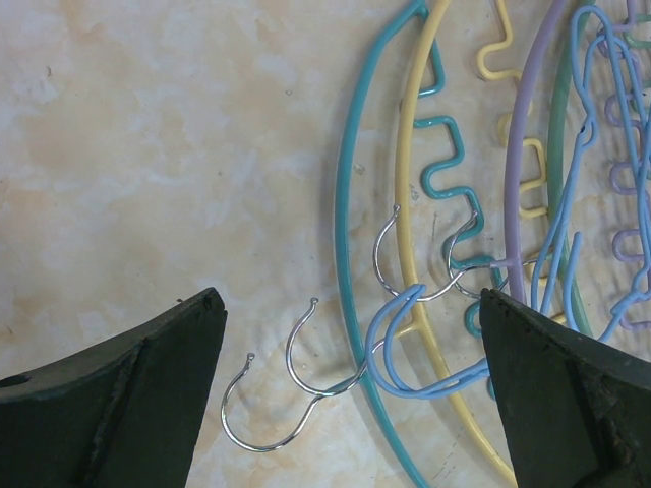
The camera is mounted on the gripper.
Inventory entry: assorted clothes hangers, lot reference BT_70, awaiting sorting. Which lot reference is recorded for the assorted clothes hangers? BT_70
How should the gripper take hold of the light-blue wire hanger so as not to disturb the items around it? Grip it at an exposed part of its wire and lift slowly, making sure that it does not catch on the neighbouring hangers.
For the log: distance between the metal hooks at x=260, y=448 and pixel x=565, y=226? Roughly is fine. about 0.24 metres
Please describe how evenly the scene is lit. Fairly even, soft lighting
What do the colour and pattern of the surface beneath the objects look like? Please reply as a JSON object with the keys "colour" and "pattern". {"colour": "beige", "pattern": "mottled"}
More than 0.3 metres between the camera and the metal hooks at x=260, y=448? no
